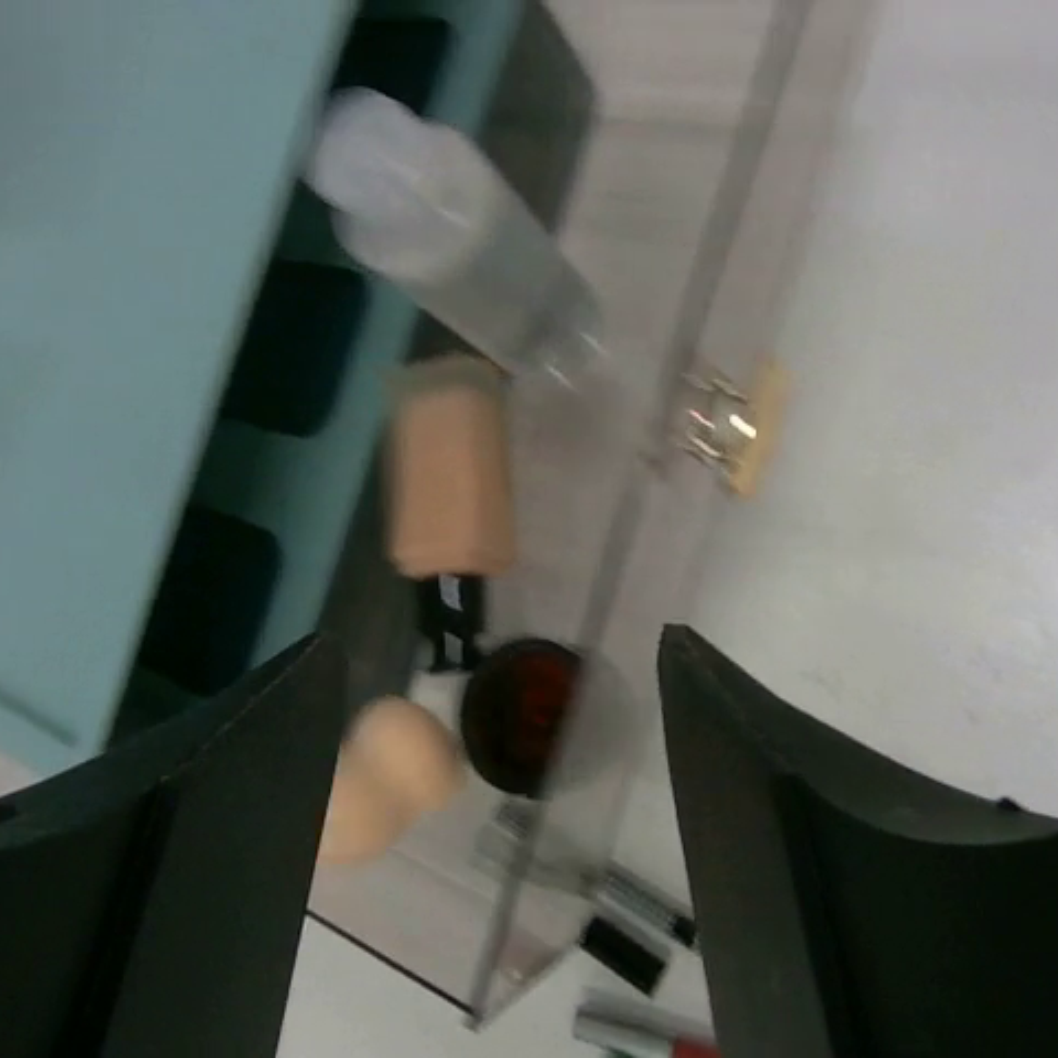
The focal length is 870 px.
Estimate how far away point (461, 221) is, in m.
0.213
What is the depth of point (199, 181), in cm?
27.9
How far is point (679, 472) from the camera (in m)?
0.226
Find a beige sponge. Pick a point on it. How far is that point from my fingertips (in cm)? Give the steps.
Where the fingertips would meet: pixel (500, 648), depth ~ 14.9 cm
Beige sponge: pixel (384, 776), depth ~ 26.2 cm
Forward = object depth - fingertip depth = 26.2 - 14.9 = 11.3 cm
Right of the fingertips ~ -3.9 cm
Down from the fingertips ~ 5.3 cm
Distance = sqrt(forward**2 + right**2 + down**2) = sqrt(11.3**2 + (-3.9)**2 + 5.3**2) = 13.1 cm
